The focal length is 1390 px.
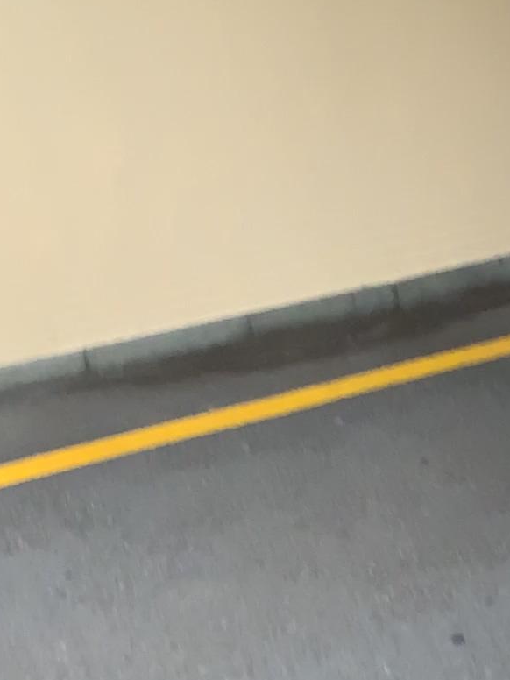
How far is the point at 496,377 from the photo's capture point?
4434 mm

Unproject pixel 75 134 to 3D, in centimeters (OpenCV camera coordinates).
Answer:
(-58, -67, 469)

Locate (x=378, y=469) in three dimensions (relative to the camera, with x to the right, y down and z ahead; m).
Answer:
(0.33, 0.35, 3.70)

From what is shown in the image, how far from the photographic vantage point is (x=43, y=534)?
3483 mm

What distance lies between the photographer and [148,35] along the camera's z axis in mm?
4743

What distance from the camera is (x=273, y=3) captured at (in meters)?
4.92

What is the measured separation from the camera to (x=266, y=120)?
16.4ft

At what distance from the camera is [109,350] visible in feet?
16.0

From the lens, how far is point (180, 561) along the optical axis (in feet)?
10.6

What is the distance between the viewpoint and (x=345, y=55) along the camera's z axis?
16.6 feet

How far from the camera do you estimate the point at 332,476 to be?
3.69 meters
